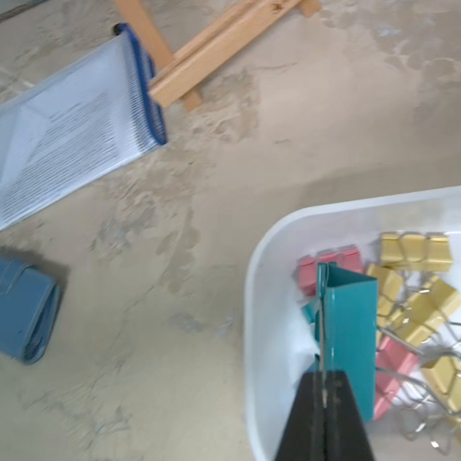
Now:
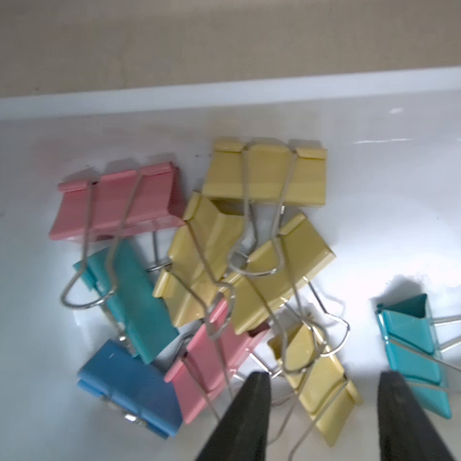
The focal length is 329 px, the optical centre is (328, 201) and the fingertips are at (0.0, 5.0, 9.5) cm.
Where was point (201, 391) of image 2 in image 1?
[378, 393]
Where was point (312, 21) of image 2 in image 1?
[431, 170]
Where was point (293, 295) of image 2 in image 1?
[436, 330]
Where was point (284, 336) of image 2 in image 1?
[432, 362]
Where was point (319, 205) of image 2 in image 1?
[448, 266]
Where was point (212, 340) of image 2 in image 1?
[385, 356]
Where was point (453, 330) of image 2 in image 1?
out of view
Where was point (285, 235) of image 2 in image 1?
[427, 288]
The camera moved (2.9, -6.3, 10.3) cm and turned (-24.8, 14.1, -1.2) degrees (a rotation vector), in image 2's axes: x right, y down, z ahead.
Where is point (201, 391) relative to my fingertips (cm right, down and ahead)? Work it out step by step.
Match in image 1: (378, 393)
Lens distortion: small
Corrected for the turn = (378, 393) rotated by (24.8, -14.1, 1.2) degrees = (292, 232)
Disparity in y = 232 - 391 = -159 px
Pixels from centre = 232 - 201 = 31 px
Depth = (focal length * move down - pixels from centre * move ahead) / disparity = (329 * (-6.3) - 31 * 10.3) / (-159) = (-2072.7 - 319.3) / (-159) = -2392 / (-159) = 15.0 cm
Right of the camera ~ -5.8 cm
Down from the camera ~ 8.1 cm
Offset = (right, down, depth) - fingertips = (-5.8, 8.1, 15.0) - (0.0, 5.0, 9.5) = (-5.8, 3.1, 5.5) cm
Between the fingers? no
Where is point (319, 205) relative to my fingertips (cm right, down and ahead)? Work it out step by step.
Match in image 1: (448, 266)
Lens distortion: small, but non-square pixels can throw off triangulation
Depth ~ 13.9 cm
Right of the camera = (x - centre x) * depth / focal length = (319 - 328) * 13.9 / 329 = -0.4 cm
Down from the camera = (y - centre y) * depth / focal length = (205 - 201) * 13.9 / 329 = 0.2 cm
Offset = (right, down, depth) - fingertips = (-0.4, 0.2, 13.9) - (0.0, 5.0, 9.5) = (-0.4, -4.8, 4.4) cm
Between the fingers? no
